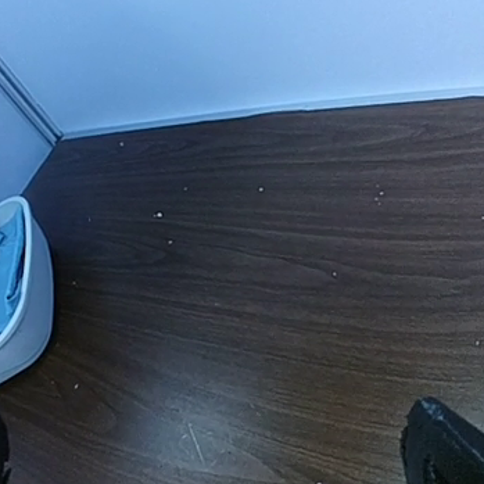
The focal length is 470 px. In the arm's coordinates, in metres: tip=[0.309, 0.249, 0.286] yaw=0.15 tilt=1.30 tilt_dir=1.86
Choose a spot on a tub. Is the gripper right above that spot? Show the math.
Tub: pixel (20, 334)
Where the gripper would land: below the picture
Error right in the picture ~ -0.331 m
Error up in the picture ~ 0.219 m
Picture right, in the arm's axes = (cos(yaw), sin(yaw)) = (cos(0.15), sin(0.15)) = (0.989, 0.149)
Picture up, in the arm's axes = (-sin(yaw), cos(yaw)) = (-0.149, 0.989)
Move = error right * picture right + error up * picture up = -0.331 * (0.989, 0.149) + 0.219 * (-0.149, 0.989) = (-0.360, 0.167) m
Goal = tip + move = (0.309, 0.249) + (-0.360, 0.167) = (-0.051, 0.416) m
Distance to move = sqrt((-0.360)**2 + 0.167**2) = 0.397 m
Lined up (within 0.02 m)? 0.397 >= 0.02, so no
